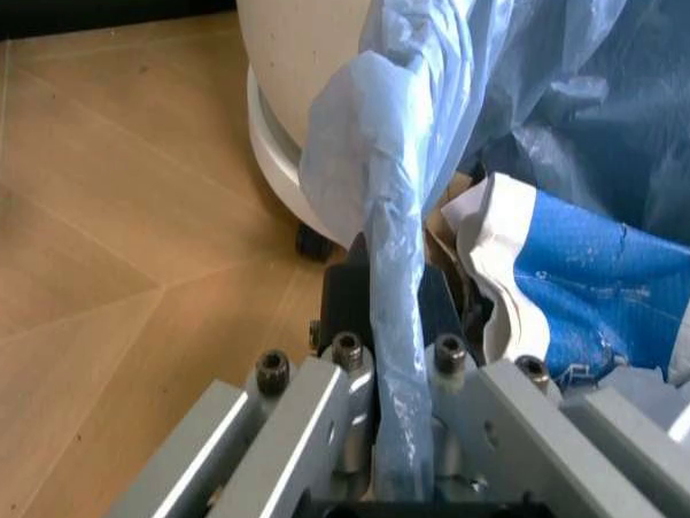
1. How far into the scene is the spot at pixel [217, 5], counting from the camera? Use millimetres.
Approximately 718 mm.
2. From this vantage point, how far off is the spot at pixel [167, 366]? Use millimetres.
Approximately 443 mm.
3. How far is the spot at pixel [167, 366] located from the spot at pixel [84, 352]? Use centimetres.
Approximately 9.7 cm.
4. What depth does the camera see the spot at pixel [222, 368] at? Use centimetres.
Approximately 45.2 cm.
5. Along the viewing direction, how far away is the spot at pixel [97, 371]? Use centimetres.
Approximately 43.0 cm.
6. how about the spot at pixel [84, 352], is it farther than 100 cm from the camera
No.
